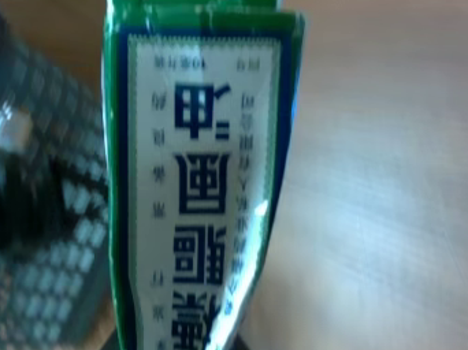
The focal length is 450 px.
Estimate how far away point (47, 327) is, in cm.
56.8
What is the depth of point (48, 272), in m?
0.544
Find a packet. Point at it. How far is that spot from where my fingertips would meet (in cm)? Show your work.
Where the fingertips would meet: pixel (176, 343), depth ≈ 9.5 cm
Packet: pixel (201, 47), depth ≈ 5.6 cm
Ahead = object depth - fingertip depth = 5.6 - 9.5 = -3.9 cm
Right of the fingertips ≈ 0.3 cm
Down from the fingertips ≈ -5.2 cm
Total distance = √(ahead² + right² + down²) = √((-3.9)² + 0.3² + (-5.2)²) = 6.5 cm
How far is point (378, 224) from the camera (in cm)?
35.8
